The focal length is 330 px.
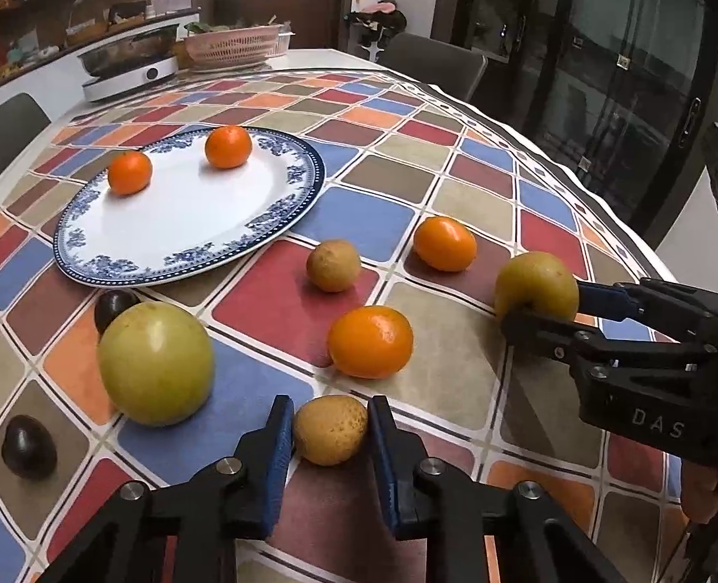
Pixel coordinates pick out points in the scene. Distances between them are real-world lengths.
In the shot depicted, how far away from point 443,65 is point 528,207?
0.58 metres

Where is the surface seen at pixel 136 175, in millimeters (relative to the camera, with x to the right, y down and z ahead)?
(-172, -97, 204)

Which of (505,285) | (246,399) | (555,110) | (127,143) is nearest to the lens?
(246,399)

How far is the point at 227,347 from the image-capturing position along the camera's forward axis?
141mm

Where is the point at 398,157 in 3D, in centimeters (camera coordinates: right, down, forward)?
(4.0, -12.9, 29.5)

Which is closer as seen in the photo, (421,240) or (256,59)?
(421,240)

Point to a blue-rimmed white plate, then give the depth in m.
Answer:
[184,216], 0.198 m

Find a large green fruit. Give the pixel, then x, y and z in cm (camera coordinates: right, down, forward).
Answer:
(155, 362), at (-6.8, 2.3, 9.3)

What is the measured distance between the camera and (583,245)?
0.25 m

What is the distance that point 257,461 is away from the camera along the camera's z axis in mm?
80

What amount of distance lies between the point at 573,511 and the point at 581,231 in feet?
0.87

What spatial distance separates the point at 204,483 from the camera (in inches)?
2.54

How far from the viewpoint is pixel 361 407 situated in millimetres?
115

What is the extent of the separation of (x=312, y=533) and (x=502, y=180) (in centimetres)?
33.7

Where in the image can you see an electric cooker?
[131,66]

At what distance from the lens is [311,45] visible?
6.111ft

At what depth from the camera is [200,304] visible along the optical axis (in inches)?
6.09

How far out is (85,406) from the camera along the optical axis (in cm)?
10.7

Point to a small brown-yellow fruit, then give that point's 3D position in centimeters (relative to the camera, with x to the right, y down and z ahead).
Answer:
[331, 434], at (-0.9, 4.8, 10.3)

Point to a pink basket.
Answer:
(232, 42)

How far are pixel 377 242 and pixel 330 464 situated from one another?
13.5 cm
